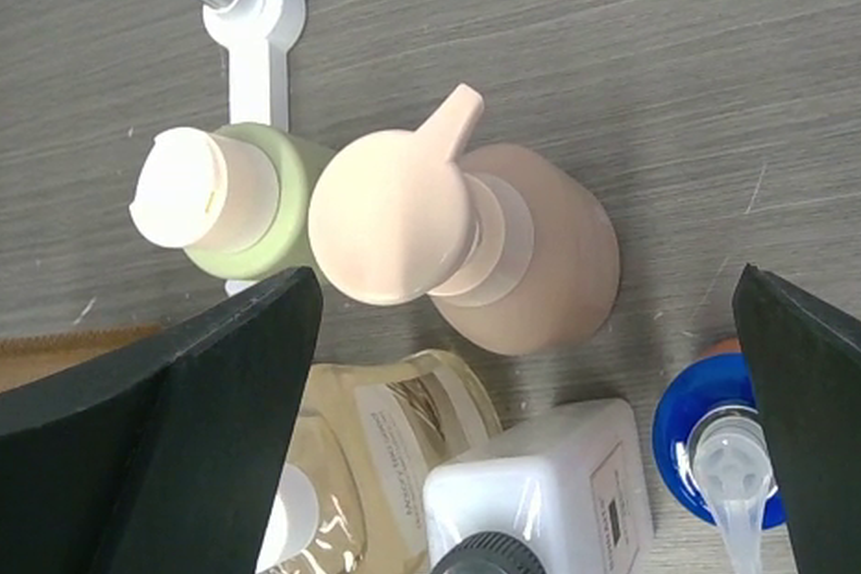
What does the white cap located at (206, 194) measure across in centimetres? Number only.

5.2

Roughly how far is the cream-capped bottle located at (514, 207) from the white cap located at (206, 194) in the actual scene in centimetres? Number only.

12.0

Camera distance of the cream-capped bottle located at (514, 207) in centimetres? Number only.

24.4

